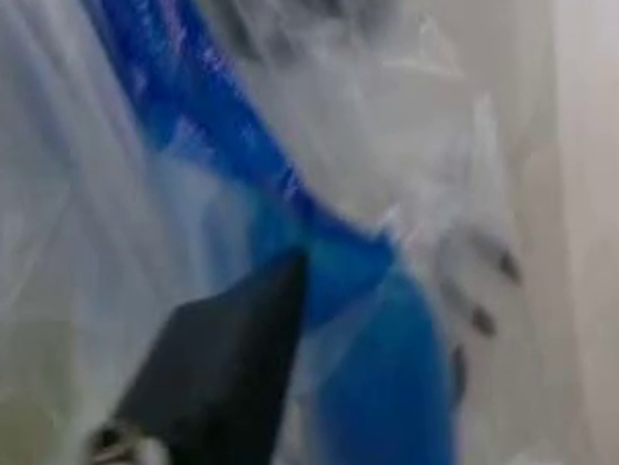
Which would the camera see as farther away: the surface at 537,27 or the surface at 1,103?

The surface at 537,27

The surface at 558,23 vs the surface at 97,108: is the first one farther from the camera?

Yes

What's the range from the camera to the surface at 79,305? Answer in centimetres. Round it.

22 cm

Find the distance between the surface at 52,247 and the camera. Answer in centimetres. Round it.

21 cm

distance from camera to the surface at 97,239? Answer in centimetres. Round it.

22 cm

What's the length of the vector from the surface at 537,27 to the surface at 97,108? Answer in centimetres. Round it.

15 cm

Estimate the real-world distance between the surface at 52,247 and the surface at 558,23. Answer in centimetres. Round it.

20 cm

